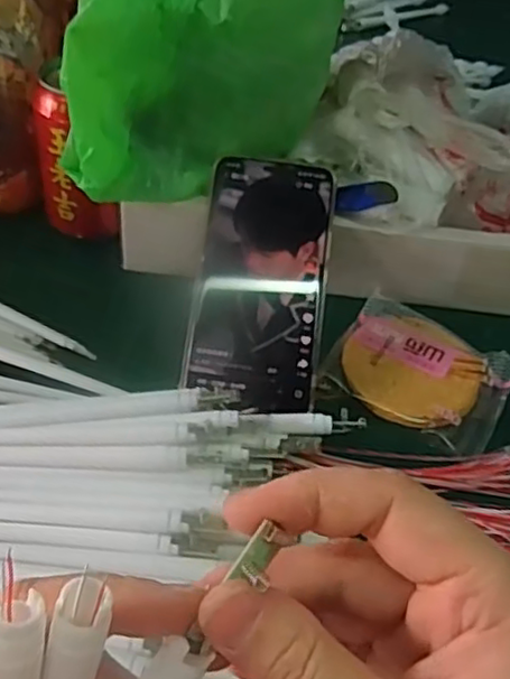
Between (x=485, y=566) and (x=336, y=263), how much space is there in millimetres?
340

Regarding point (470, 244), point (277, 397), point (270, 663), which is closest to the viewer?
point (270, 663)

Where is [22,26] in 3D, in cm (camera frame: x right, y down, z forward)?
(-14.7, -19.8, 44.8)

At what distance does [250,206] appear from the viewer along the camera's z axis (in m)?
0.444

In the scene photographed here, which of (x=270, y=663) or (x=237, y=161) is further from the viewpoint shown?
(x=237, y=161)

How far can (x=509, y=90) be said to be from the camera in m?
0.566

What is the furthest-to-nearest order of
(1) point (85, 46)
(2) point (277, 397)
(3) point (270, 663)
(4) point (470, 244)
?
(4) point (470, 244) > (2) point (277, 397) > (1) point (85, 46) > (3) point (270, 663)

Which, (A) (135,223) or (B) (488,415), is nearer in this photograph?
(B) (488,415)

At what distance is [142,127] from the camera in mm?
445

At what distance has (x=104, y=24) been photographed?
36.3cm

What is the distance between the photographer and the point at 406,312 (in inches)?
19.26

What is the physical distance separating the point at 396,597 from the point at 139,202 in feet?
1.133

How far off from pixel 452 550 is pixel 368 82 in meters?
0.383

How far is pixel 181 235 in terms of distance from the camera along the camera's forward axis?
47.2 cm

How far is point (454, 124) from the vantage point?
0.480 m

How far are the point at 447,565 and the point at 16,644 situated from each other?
9.0 cm

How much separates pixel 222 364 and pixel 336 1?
213 millimetres

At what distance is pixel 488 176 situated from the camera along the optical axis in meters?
0.504

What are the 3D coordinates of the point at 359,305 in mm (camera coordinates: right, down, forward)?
(70, -23, 481)

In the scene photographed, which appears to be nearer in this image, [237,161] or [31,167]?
[237,161]

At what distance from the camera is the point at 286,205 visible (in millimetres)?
443

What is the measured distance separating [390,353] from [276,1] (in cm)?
21.6

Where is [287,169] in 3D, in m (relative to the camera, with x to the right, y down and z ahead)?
(0.021, -0.108, 0.450)
